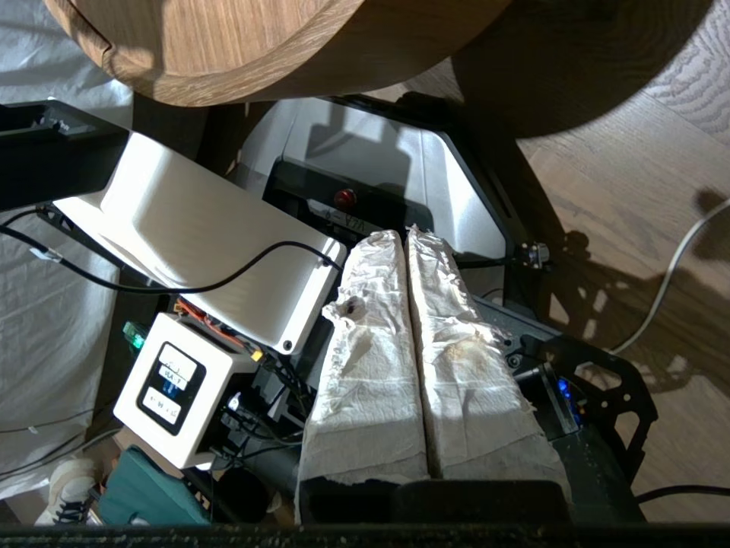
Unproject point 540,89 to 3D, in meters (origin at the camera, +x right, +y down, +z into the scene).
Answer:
(0.258, -0.272, 0.725)

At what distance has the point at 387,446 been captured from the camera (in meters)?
0.072

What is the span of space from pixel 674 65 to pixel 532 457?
732 mm

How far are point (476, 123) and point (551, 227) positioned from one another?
20.7cm

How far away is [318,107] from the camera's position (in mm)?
651

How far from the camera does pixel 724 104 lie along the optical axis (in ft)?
2.014

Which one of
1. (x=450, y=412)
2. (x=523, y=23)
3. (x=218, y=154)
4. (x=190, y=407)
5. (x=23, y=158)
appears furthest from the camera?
(x=218, y=154)

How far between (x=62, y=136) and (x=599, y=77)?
2.188 feet

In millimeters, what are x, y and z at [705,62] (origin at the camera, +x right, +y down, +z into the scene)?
(424, -263, 611)

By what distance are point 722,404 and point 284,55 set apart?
810 mm

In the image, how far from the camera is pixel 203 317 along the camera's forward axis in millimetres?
517

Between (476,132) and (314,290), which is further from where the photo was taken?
(476,132)

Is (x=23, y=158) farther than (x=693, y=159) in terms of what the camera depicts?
No

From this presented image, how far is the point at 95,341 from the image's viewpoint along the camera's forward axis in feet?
3.824

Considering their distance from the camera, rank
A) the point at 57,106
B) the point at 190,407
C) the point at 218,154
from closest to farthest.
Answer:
the point at 57,106
the point at 190,407
the point at 218,154

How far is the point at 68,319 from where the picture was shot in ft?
3.434

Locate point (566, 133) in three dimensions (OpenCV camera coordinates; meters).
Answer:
(0.297, -0.207, 0.726)

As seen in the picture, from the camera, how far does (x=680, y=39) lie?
618 mm

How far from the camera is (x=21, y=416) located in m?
1.162

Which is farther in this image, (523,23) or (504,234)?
(523,23)

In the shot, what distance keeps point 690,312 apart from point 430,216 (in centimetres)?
42.3

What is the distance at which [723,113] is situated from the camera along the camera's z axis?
0.617 m

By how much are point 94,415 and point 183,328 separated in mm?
1104
